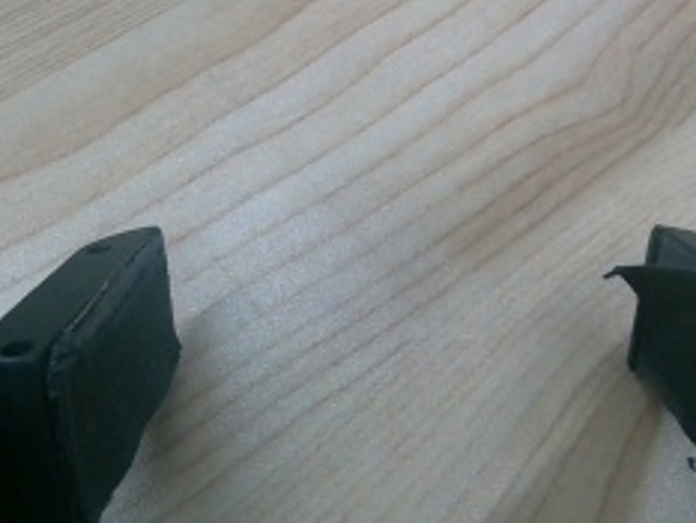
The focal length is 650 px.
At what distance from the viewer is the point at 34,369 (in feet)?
0.209

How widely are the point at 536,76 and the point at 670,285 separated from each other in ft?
0.198

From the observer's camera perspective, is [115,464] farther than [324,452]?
No

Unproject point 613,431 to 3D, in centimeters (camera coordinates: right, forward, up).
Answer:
(4.2, 10.1, -2.7)

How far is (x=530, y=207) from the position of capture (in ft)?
0.390

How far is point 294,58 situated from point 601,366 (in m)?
0.084

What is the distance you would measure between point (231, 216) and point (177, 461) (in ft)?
0.143

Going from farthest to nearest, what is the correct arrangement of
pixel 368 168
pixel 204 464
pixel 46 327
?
pixel 368 168
pixel 204 464
pixel 46 327

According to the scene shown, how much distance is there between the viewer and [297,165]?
0.404 ft

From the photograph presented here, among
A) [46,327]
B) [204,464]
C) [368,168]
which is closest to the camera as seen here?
[46,327]

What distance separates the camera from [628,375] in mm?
105

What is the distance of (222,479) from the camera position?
0.325ft

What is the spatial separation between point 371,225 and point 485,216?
0.068 feet

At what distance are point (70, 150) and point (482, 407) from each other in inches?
3.53

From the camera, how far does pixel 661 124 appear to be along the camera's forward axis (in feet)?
0.415

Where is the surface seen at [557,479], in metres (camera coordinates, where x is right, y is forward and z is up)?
(0.032, 0.098, -0.034)

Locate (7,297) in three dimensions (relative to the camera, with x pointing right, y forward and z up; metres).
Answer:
(-0.059, 0.113, -0.006)

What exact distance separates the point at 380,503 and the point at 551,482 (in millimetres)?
27

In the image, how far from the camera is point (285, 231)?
11.7 centimetres

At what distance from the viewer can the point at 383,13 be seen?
0.139m

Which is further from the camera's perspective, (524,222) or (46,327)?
(524,222)

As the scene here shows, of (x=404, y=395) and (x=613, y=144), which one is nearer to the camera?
(x=404, y=395)

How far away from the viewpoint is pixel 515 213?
4.65 inches
